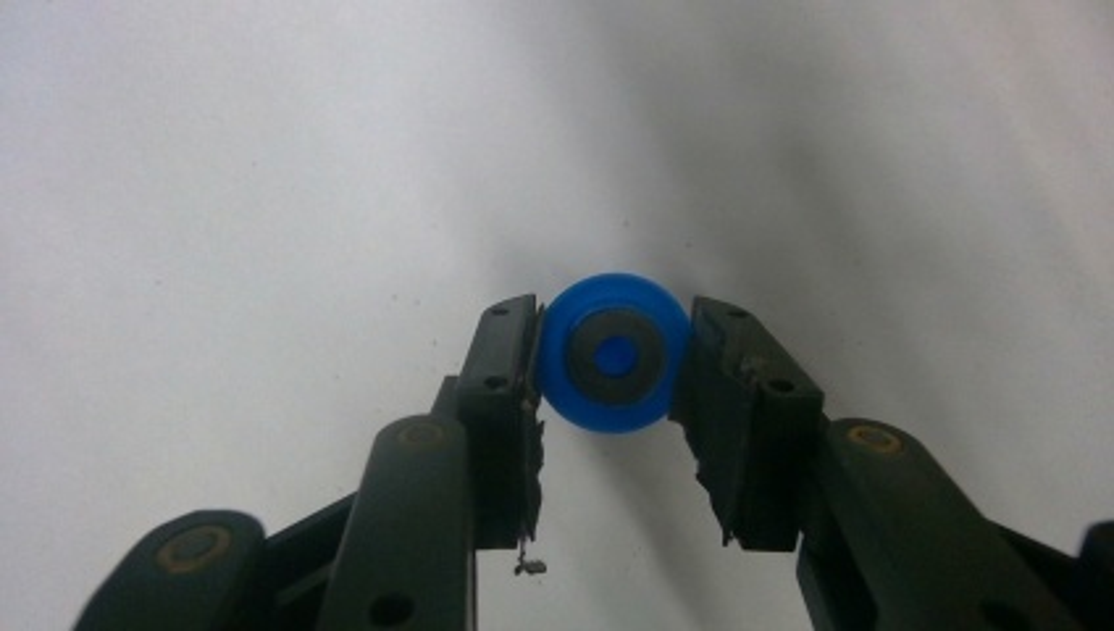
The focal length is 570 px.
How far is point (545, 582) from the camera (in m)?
0.137
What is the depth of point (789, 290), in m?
0.130
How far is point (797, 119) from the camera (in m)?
0.126
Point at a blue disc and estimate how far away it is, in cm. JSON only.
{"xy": [613, 343], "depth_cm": 8.6}
